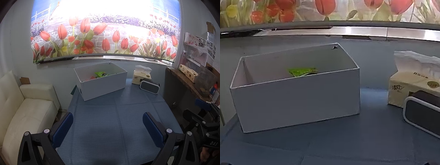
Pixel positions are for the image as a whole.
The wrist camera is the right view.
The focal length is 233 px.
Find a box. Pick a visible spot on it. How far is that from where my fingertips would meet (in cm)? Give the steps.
Where the fingertips would meet: pixel (328, 164), depth ≈ 12.9 cm
Box: pixel (298, 99), depth ≈ 50.9 cm
Forward = object depth - fingertip depth = 50.9 - 12.9 = 38.0 cm
Right of the fingertips ≈ -6.2 cm
Down from the fingertips ≈ -3.8 cm
Total distance = sqrt(forward^2 + right^2 + down^2) = sqrt(38.0^2 + (-6.2)^2 + (-3.8)^2) = 38.7 cm
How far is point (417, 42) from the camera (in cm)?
66.2
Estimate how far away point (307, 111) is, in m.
0.53
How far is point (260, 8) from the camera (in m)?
0.70
